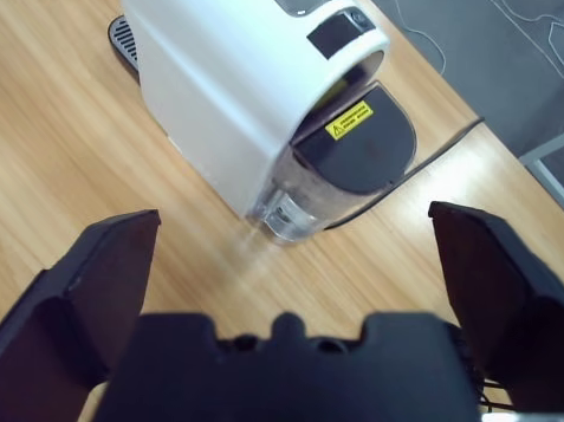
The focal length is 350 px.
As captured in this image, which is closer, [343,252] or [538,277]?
[538,277]

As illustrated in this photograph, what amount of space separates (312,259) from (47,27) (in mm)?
400

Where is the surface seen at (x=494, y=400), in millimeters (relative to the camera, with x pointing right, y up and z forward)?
(246, -218, 389)

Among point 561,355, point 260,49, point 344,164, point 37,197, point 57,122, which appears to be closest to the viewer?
point 561,355

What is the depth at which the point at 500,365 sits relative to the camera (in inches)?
3.16

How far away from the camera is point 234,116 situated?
26.8 cm

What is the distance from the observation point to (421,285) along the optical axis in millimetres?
428

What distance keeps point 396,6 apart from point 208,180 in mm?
1880

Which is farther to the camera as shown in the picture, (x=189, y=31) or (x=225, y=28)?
(x=189, y=31)

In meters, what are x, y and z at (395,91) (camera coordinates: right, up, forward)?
(0.169, 0.178, 0.532)

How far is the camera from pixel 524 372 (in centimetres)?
7.4

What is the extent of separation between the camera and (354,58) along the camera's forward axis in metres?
0.21

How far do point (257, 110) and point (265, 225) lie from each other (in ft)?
0.50

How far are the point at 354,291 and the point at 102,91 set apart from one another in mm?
361

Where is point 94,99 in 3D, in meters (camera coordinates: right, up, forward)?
(-0.206, 0.121, 0.393)

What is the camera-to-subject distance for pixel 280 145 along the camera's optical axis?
0.25 m

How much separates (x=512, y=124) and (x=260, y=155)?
1955mm

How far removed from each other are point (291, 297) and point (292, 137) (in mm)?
195

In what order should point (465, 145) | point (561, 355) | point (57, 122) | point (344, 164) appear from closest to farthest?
point (561, 355) < point (344, 164) < point (57, 122) < point (465, 145)

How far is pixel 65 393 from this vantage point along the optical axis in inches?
2.89

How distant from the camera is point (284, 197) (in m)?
0.30

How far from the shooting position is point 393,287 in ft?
1.37

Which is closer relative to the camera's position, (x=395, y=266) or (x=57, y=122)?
(x=57, y=122)
